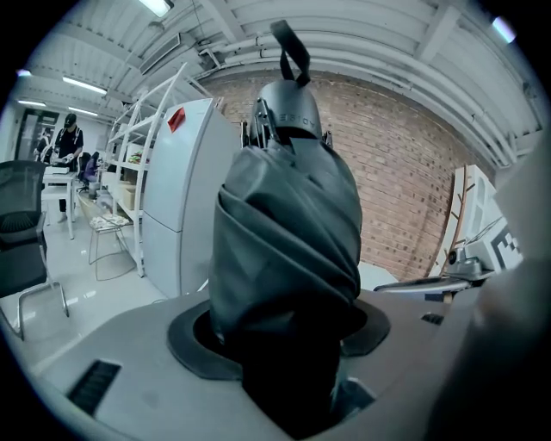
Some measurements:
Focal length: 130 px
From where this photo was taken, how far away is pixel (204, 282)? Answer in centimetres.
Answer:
about 111.7 cm
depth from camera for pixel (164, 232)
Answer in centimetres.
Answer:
about 71.6 cm
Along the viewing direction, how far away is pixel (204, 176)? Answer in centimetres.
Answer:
about 78.1 cm
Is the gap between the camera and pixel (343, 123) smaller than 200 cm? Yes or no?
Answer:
yes
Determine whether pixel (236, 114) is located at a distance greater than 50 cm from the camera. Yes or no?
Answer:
yes
